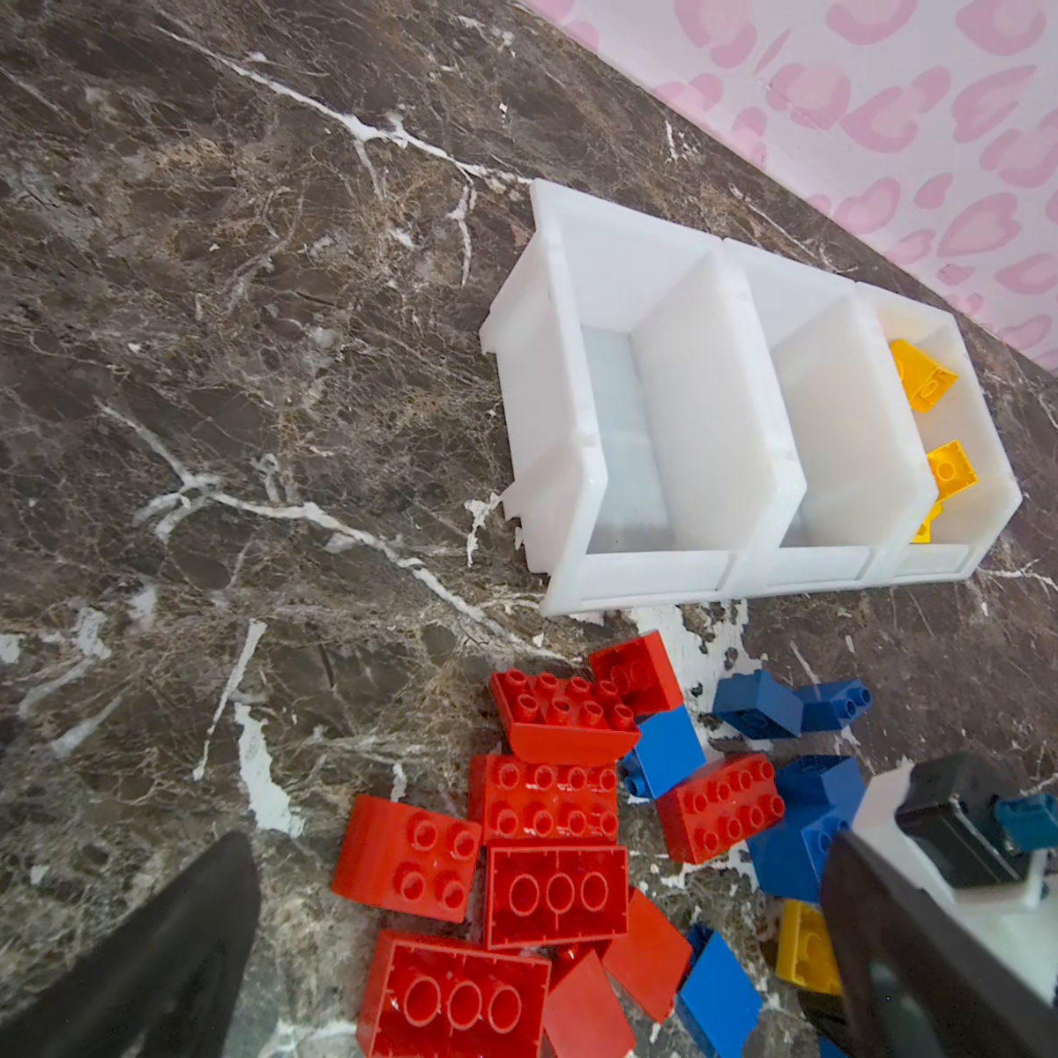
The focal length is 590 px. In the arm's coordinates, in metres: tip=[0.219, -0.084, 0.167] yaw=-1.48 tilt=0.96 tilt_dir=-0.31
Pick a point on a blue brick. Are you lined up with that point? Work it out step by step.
Blue brick: at (758, 703)
Going straight down, the gripper lands at: (333, 821)
Error right in the picture ≈ 0.198 m
Error up in the picture ≈ 0.047 m
Picture right, in the arm's axes = (cos(yaw), sin(yaw)) = (cos(-1.48), sin(-1.48)) = (0.091, -0.996)
Picture up, in the arm's axes = (-sin(yaw), cos(yaw)) = (0.996, 0.091)
Move = error right × picture right + error up × picture up = 0.198 × (0.091, -0.996) + 0.047 × (0.996, 0.091) = (0.065, -0.193) m
New position = tip + move = (0.219, -0.084) + (0.065, -0.193) = (0.284, -0.277) m
Length of the move = √(0.065² + (-0.193)²) = 0.204 m
Lined up (within 0.02 m)? 0.204 ≥ 0.02, so no
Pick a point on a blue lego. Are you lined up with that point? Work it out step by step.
Blue lego: at (717, 997)
Going straight down, the gripper lands at: (333, 821)
Error right in the picture ≈ 0.168 m
Error up in the picture ≈ -0.070 m
Picture right, in the arm's axes = (cos(yaw), sin(yaw)) = (cos(-1.48), sin(-1.48)) = (0.091, -0.996)
Picture up, in the arm's axes = (-sin(yaw), cos(yaw)) = (0.996, 0.091)
Move = error right × picture right + error up × picture up = 0.168 × (0.091, -0.996) + (-0.070) × (0.996, 0.091) = (-0.054, -0.174) m
New position = tip + move = (0.219, -0.084) + (-0.054, -0.174) = (0.165, -0.258) m
Length of the move = √((-0.054)² + (-0.174)²) = 0.182 m
Lined up (within 0.02 m)? 0.182 ≥ 0.02, so no
